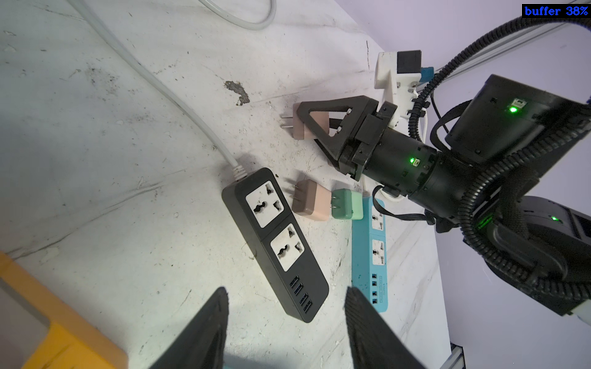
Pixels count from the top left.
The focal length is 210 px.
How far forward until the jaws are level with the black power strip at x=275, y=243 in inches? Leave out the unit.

3.9

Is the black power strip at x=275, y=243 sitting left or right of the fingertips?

left

